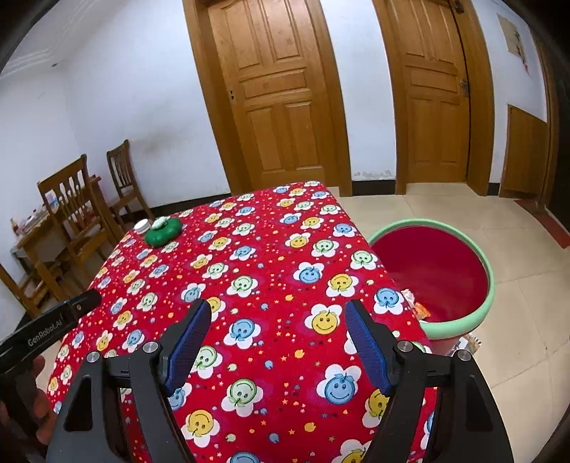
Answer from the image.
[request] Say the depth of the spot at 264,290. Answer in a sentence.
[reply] From where the picture was taken, the spot at 264,290 is about 0.266 m away.
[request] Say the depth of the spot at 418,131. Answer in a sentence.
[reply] From where the picture was taken, the spot at 418,131 is about 1.363 m away.
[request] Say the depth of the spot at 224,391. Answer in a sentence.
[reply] From where the picture was taken, the spot at 224,391 is about 0.165 m away.
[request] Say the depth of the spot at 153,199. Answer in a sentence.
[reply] From where the picture was taken, the spot at 153,199 is about 1.976 m away.
